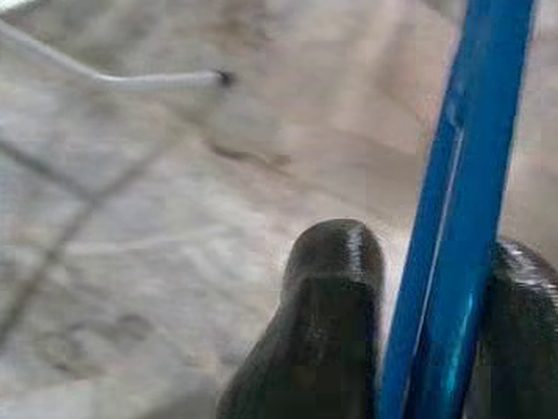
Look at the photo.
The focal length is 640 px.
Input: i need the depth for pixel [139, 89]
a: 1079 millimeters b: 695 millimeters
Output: a
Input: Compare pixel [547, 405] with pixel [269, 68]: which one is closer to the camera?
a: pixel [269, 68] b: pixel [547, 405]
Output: b
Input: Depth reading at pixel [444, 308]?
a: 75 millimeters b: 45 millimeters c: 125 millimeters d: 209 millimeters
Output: a
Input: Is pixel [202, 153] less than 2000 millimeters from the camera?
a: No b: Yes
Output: b
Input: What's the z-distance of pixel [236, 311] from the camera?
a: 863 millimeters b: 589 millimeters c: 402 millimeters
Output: a
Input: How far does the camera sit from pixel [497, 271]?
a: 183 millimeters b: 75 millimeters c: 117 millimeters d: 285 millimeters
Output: b
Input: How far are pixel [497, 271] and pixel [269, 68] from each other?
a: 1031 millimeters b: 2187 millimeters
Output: a
